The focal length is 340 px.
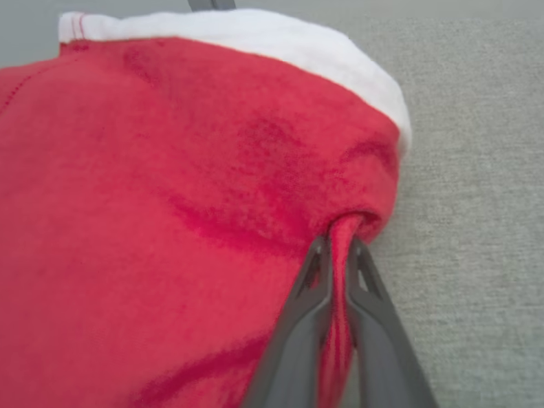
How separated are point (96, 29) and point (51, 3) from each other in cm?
63.1

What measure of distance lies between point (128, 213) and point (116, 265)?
18mm

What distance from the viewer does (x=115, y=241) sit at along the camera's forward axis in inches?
4.56

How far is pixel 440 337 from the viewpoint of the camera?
0.097 meters

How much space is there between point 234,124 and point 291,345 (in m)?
0.072

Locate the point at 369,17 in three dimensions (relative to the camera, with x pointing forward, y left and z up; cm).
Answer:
(24.5, -7.1, 13.7)

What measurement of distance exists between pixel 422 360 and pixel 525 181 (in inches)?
3.29

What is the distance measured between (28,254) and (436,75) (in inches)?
7.74

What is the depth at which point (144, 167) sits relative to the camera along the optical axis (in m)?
0.125

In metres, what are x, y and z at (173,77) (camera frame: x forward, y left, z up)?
(0.125, 0.033, 0.044)

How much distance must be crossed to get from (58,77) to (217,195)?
0.262 ft

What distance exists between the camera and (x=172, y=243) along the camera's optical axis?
11.5 cm

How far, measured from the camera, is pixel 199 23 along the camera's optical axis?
0.434 ft

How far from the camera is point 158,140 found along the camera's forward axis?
127 mm

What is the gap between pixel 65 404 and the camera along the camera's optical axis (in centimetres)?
9.4

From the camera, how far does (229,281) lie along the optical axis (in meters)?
0.107

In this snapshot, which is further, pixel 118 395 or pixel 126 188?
pixel 126 188

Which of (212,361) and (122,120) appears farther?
(122,120)

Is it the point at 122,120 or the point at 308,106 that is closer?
the point at 308,106

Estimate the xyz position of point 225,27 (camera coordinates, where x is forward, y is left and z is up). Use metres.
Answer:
(0.127, 0.016, 0.063)

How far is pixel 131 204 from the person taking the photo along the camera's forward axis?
4.78 inches
